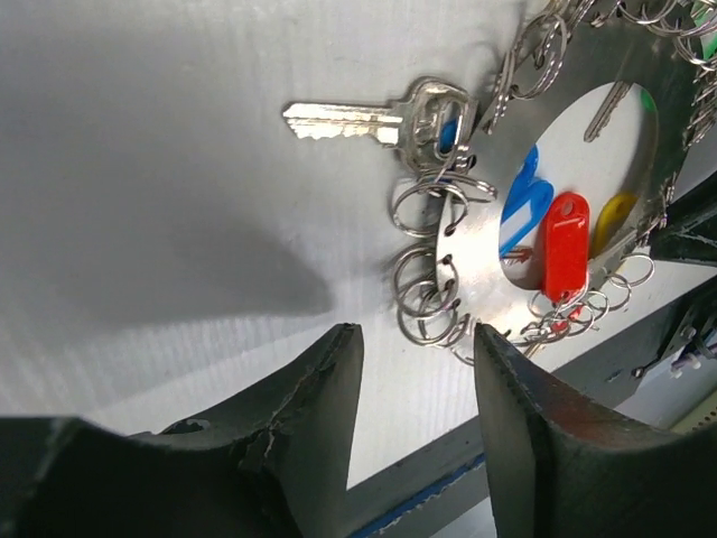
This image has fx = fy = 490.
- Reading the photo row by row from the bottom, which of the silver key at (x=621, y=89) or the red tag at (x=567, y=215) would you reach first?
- The red tag.
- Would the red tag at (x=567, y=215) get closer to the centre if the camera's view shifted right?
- Yes.
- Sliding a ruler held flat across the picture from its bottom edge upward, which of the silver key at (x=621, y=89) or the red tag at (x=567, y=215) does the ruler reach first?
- The red tag.
